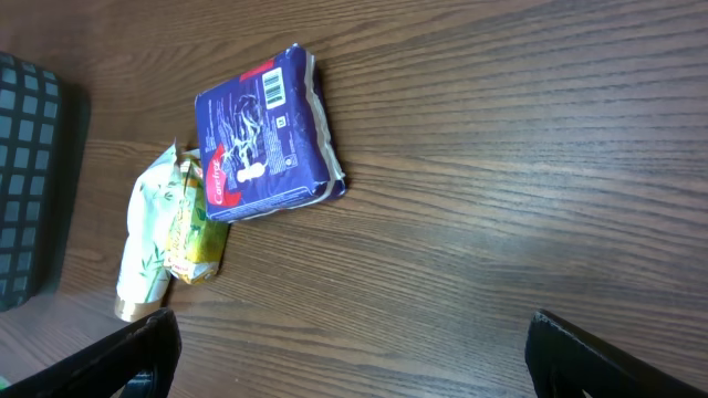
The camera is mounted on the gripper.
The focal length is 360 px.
Lateral offset, tool tip to the purple packet? No need to be exact. -> 3 inches left
Per the end effector's camera, does it need to go up or down to point at the barcode? -> up
Report the distance the barcode lies ahead of the fingertips along the gripper's heading. No need to be exact. -> 9 inches
to reach the barcode do the jaws go right? -> no
how much further does the gripper need to advance to be level with the purple packet
No need to be exact. -> 8 inches
